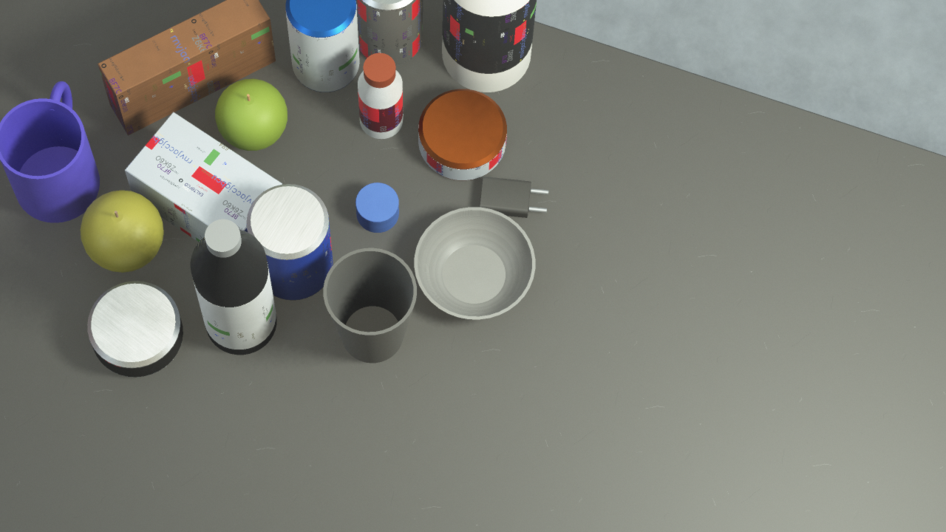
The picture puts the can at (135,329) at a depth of 6.5 feet.
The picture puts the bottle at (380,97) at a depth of 6.6 feet.
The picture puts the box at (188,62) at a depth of 6.7 feet.
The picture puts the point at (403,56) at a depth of 6.9 feet.
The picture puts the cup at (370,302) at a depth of 6.6 feet.
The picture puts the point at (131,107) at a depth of 6.7 feet.
